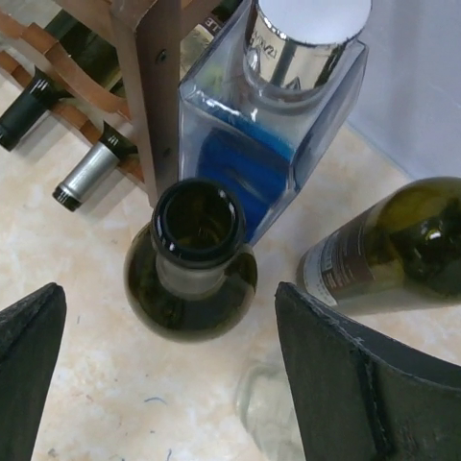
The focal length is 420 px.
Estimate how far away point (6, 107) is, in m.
0.45
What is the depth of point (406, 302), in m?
0.25
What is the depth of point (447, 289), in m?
0.22
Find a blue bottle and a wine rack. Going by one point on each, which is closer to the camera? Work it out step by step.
Blue bottle: pixel (270, 85), depth ≈ 13.5 cm
Wine rack: pixel (140, 24), depth ≈ 17.1 cm
Compare the depths: 13.5 < 17.1
Closer: blue bottle
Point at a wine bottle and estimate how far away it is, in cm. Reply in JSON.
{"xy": [425, 252], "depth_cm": 21.6}
